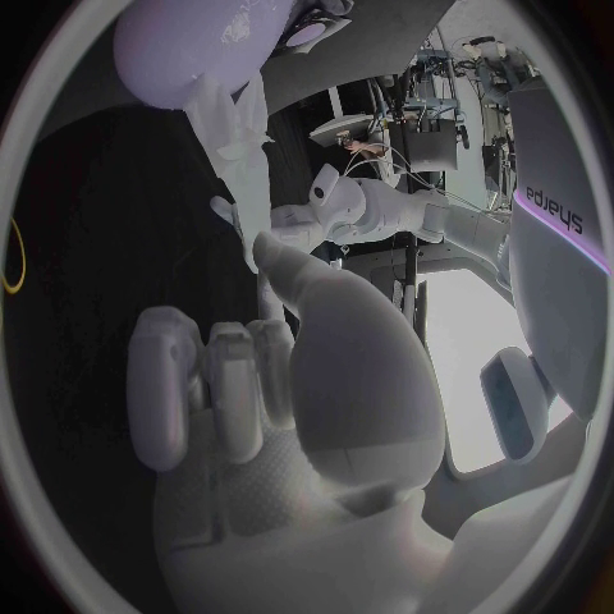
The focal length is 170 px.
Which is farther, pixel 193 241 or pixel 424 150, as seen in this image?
pixel 424 150

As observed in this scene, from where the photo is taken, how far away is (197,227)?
2.103 feet

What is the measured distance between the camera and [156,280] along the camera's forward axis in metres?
0.466

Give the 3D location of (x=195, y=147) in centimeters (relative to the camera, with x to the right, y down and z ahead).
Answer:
(-49.9, -59.4, 58.3)

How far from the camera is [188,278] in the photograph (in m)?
0.602

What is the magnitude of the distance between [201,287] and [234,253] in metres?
0.272

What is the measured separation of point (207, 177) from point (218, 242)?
0.273m

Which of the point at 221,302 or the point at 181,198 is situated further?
the point at 221,302

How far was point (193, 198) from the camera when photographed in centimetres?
61.1

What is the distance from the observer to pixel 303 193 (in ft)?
6.856

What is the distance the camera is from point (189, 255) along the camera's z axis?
1.990 feet

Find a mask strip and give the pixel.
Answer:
(244, 142)

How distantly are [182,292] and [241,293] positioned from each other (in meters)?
0.368

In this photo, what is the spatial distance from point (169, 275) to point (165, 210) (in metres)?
0.201

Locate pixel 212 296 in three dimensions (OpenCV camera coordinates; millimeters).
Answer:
(-404, -37, 724)

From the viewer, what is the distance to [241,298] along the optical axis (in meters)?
0.914

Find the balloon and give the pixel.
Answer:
[193, 53]

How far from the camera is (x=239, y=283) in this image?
911mm

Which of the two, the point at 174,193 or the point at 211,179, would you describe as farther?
the point at 211,179
